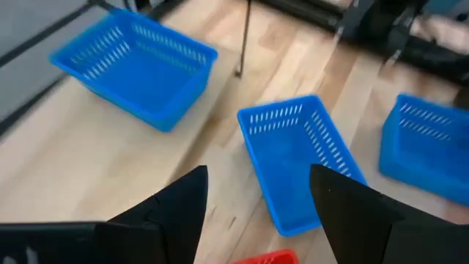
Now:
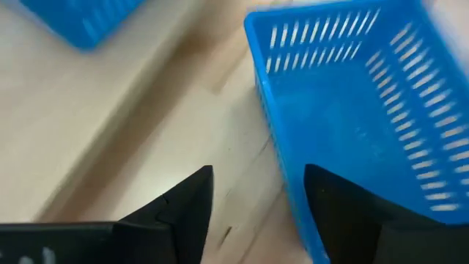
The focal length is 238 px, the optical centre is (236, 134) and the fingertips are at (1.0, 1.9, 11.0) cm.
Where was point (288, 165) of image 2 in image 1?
[262, 183]
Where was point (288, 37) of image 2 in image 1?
[259, 118]
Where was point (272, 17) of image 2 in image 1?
[250, 111]
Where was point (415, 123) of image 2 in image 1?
[326, 157]
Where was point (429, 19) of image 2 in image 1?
[322, 110]
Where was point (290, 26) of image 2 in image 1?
[259, 114]
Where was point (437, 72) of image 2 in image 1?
[328, 133]
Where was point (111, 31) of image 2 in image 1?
[177, 121]
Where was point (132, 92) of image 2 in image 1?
[185, 153]
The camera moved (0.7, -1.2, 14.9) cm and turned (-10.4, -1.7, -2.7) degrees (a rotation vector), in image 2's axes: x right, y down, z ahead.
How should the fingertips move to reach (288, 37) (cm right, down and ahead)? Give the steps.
Same point in image 1: (259, 118)
Lens distortion: small
With the camera's turn undone = (259, 118) rotated by (10.4, 1.7, 2.7) degrees = (269, 75)
Shift in y = 75 - 37 = 38 px
Pixels from centre = 75 - 134 = -59 px
Depth = (focal length * move down - pixels from centre * move ahead) / shift = (238 * (-1.2) - (-59) * 14.9) / 38 = (-285.6 - (-879.1)) / 38 = 593.5 / 38 = 15.6 cm
Right of the camera = (x - centre x) * depth / focal length = (288 - 236) * 15.6 / 238 = 3.4 cm
Down from the camera = (y - centre y) * depth / focal length = (37 - 134) * 15.6 / 238 = -6.4 cm
From the fingertips = (right, down, depth) - fingertips = (3.4, -6.4, 15.6) - (1.0, 1.9, 11.0) = (2.4, -8.3, 4.6) cm
Would closing now pinch that exact spot? no
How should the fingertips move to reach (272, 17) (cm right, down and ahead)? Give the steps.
Same point in image 1: (250, 111)
Lens distortion: small
With the camera's turn undone = (250, 111) rotated by (10.4, 1.7, 2.7) degrees = (260, 67)
Shift in y = 67 - 17 = 50 px
Pixels from centre = 67 - 134 = -67 px
Depth = (focal length * move down - pixels from centre * move ahead) / shift = (238 * (-1.2) - (-67) * 14.9) / 50 = (-285.6 - (-998.3)) / 50 = 712.7 / 50 = 14.3 cm
Right of the camera = (x - centre x) * depth / focal length = (272 - 236) * 14.3 / 238 = 2.2 cm
Down from the camera = (y - centre y) * depth / focal length = (17 - 134) * 14.3 / 238 = -7.0 cm
From the fingertips = (right, down, depth) - fingertips = (2.2, -7.0, 14.3) - (1.0, 1.9, 11.0) = (1.2, -8.9, 3.3) cm
Would closing now pinch that exact spot? no
